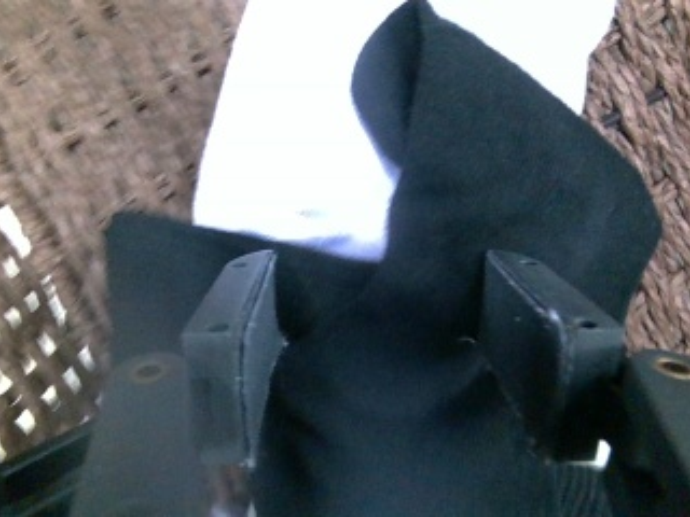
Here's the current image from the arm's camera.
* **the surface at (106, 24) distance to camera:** 13.1 centimetres
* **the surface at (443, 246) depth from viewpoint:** 10.6 centimetres
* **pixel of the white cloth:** (302, 138)
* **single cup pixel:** not found
